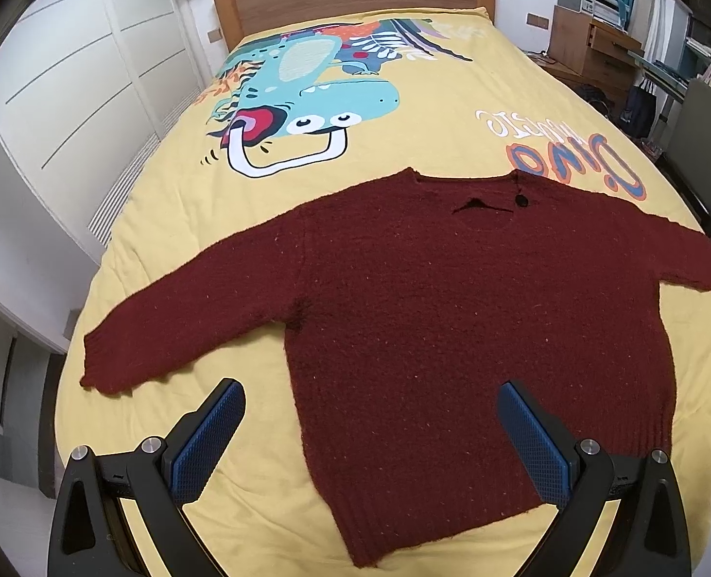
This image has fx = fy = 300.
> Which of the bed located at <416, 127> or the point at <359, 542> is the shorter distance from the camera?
point at <359, 542>
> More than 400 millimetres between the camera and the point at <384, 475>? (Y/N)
N
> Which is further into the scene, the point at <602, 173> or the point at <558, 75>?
point at <558, 75>
